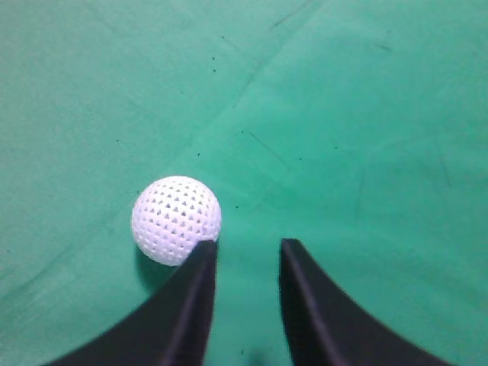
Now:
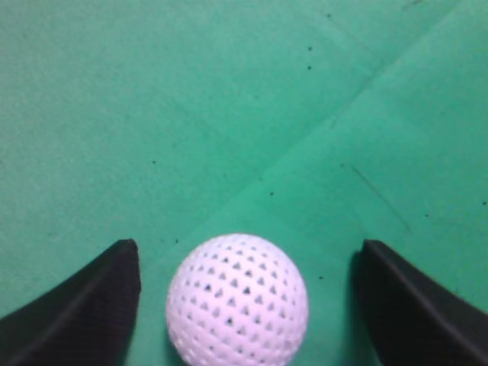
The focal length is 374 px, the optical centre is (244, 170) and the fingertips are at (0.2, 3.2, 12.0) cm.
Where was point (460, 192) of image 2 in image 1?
[319, 141]
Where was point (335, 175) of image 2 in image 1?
[238, 138]
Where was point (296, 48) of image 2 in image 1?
[205, 59]
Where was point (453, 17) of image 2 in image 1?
[301, 32]
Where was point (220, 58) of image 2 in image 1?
[155, 69]
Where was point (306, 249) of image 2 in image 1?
[225, 188]
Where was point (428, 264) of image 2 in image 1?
[305, 191]
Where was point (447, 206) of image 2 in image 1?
[312, 151]
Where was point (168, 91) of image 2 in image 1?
[123, 92]
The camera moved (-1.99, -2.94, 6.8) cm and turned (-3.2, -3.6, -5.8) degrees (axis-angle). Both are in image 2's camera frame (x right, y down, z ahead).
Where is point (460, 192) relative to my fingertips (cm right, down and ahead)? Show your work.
Same point in image 1: (319, 141)
Lens distortion: small
Corrected for the turn = (319, 141) rotated by (3.2, 3.6, 5.8) degrees = (348, 128)
Parallax in x = 348 − 460 = -112 px
Pixels from centre = 348 − 244 = 104 px
Depth = (focal length × move right − pixels from centre × move ahead) / parallax = (374 × (-1.99) − 104 × 6.8) / (-112) = (-744.26 − 707.2) / (-112) = -1451.46 / (-112) = 13.0 cm
Right of the camera = (x − centre x) × depth / focal length = (460 − 244) × 13.0 / 374 = 7.5 cm
Down from the camera = (y − centre y) × depth / focal length = (192 − 170) × 13.0 / 374 = 0.8 cm
From the fingertips = (right, down, depth) − fingertips = (7.5, 0.8, 13.0) − (0.2, 3.2, 12.0) = (7.3, -2.4, 1.0) cm
Between the fingers? no
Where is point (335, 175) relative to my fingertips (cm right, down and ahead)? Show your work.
Same point in image 1: (238, 138)
Lens distortion: small
Corrected for the turn = (238, 138) rotated by (3.2, 3.6, 5.8) degrees = (266, 118)
Parallax in x = 266 − 335 = -69 px
Pixels from centre = 266 − 244 = 22 px
Depth = (focal length × move right − pixels from centre × move ahead) / parallax = (374 × (-1.99) − 22 × 6.8) / (-69) = (-744.26 − 149.6) / (-69) = -893.86 / (-69) = 13.0 cm
Right of the camera = (x − centre x) × depth / focal length = (335 − 244) × 13.0 / 374 = 3.2 cm
Down from the camera = (y − centre y) × depth / focal length = (175 − 170) × 13.0 / 374 = 0.2 cm
From the fingertips = (right, down, depth) − fingertips = (3.2, 0.2, 13.0) − (0.2, 3.2, 12.0) = (3.0, -3.0, 1.0) cm
Between the fingers? no
